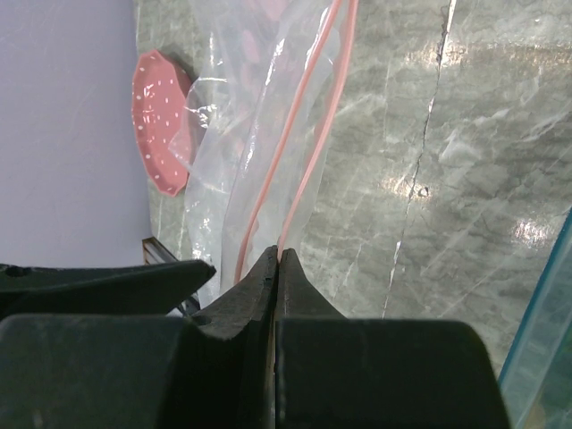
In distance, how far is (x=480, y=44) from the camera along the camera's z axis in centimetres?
19.2

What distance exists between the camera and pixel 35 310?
5.59 inches

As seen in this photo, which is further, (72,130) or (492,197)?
(72,130)

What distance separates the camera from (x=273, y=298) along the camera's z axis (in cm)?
9.5

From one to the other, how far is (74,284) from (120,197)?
0.545 m

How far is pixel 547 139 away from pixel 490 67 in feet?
0.163

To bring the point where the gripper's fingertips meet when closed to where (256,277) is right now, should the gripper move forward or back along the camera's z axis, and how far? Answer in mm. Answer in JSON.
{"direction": "back", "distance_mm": 43}

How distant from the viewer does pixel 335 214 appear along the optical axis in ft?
0.989

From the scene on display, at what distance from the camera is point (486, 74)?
0.634ft

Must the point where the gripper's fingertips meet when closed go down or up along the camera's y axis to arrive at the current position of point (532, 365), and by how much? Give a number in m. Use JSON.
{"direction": "down", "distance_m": 0.073}

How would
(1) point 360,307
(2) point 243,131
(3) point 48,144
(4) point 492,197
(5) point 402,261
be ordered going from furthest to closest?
1. (3) point 48,144
2. (2) point 243,131
3. (1) point 360,307
4. (5) point 402,261
5. (4) point 492,197

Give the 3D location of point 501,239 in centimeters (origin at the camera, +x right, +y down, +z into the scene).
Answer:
(12.3, 1.6, 20.5)

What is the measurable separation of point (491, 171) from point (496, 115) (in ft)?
0.102

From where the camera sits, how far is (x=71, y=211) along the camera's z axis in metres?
0.595

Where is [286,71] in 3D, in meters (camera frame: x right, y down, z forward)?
(-0.006, -0.123, 0.303)

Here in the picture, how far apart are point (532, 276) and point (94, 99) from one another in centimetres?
62.4

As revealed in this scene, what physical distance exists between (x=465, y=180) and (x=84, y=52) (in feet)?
1.895

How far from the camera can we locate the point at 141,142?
55.5 centimetres

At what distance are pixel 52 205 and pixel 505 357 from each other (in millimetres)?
645

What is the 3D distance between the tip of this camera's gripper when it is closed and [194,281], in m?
0.055

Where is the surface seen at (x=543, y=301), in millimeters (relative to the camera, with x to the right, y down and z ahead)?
(141, 50, 196)

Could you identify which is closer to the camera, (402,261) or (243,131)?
(402,261)

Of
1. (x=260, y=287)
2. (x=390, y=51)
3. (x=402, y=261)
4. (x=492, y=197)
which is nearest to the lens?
(x=260, y=287)

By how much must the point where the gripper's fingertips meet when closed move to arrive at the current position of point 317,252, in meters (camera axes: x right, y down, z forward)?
(0.029, 0.019, 0.180)

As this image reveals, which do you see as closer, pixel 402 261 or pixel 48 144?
pixel 402 261

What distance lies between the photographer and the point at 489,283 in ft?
0.709

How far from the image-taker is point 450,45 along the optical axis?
0.670 feet
